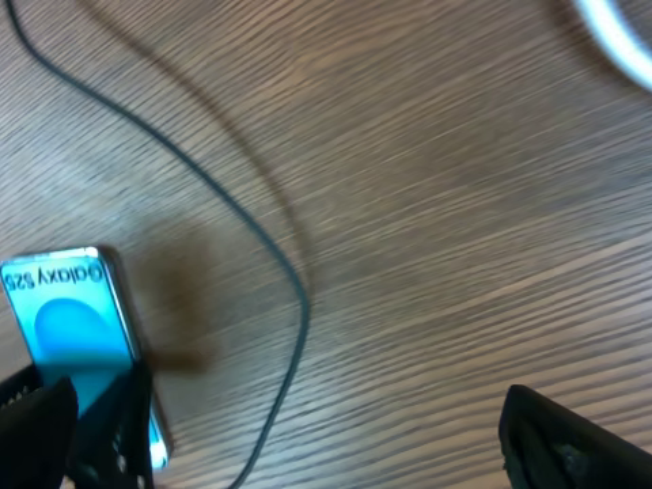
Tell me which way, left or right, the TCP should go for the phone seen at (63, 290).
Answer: left
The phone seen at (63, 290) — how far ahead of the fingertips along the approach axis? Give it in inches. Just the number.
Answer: 5.4
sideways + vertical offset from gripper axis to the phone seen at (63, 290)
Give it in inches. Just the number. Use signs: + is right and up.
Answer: (-5.0, -2.1)
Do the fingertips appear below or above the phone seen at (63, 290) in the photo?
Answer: below
